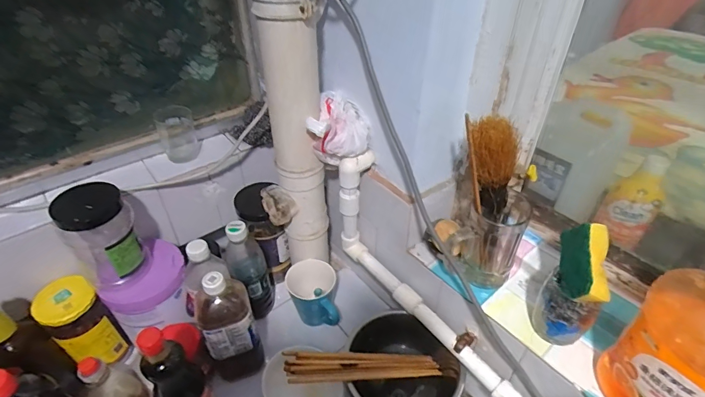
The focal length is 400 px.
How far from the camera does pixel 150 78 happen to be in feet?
2.220

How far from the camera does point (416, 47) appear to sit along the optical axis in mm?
485

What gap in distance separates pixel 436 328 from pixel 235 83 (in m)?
0.582

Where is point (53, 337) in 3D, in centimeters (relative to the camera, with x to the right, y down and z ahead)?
(-45.3, 21.0, 60.7)

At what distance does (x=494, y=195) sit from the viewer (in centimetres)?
52.2

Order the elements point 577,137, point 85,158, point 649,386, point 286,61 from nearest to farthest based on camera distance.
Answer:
point 649,386
point 286,61
point 577,137
point 85,158

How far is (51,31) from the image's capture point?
593 mm

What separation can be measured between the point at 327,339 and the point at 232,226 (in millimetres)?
323

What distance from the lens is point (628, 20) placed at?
1286mm

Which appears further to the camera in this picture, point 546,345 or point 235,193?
point 235,193

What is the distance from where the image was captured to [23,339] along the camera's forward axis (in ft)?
1.883

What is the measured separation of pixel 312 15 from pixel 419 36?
0.137 meters

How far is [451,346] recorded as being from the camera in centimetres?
60.3

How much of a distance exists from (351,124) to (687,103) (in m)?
0.686

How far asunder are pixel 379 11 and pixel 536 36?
201 mm

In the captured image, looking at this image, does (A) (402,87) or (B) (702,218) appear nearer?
(A) (402,87)

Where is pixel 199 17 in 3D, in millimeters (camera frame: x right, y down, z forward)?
(-258, -306, 677)

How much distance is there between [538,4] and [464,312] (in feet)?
1.435

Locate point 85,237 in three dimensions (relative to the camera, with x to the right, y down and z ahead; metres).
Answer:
(-0.386, 0.057, 0.580)

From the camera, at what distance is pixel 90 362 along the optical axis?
1.692 ft

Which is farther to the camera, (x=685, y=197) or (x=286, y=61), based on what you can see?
(x=685, y=197)

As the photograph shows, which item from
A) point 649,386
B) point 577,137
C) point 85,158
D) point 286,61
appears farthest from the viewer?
point 85,158

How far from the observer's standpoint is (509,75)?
54.6cm
